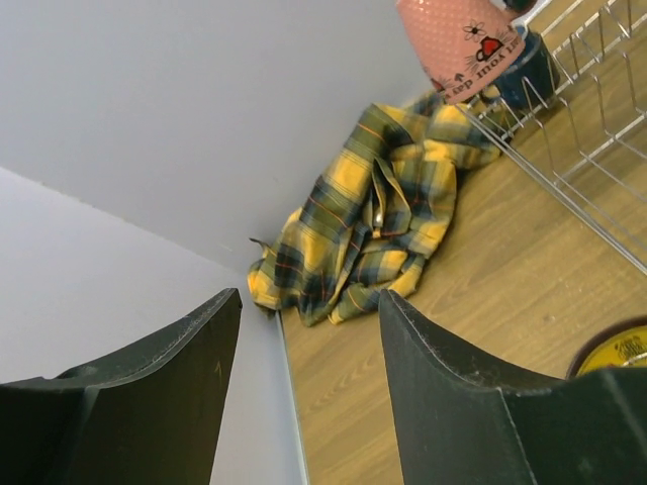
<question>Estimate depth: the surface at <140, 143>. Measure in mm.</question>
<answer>607 mm or so.</answer>
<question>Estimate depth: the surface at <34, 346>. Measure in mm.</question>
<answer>439 mm or so.</answer>
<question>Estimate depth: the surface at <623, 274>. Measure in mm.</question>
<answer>359 mm or so.</answer>
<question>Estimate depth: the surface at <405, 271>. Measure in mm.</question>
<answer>529 mm or so.</answer>
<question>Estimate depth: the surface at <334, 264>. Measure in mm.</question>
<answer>618 mm or so.</answer>
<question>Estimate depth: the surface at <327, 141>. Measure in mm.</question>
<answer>678 mm or so.</answer>
